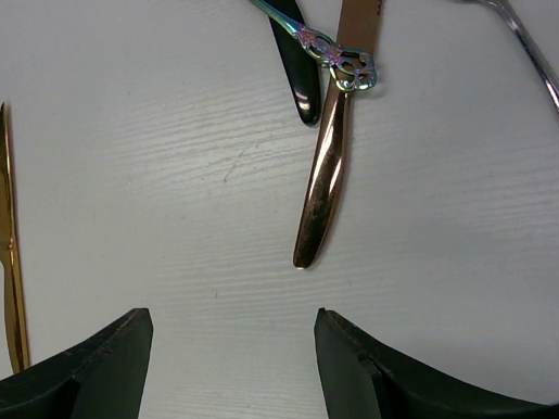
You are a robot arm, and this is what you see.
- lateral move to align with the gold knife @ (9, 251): 0.172 metres to the left.
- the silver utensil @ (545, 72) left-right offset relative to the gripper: 0.134 metres to the right.
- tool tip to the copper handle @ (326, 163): 0.111 metres.
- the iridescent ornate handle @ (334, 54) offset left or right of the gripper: 0.051 metres to the right.
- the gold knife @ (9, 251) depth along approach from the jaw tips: 0.136 metres.
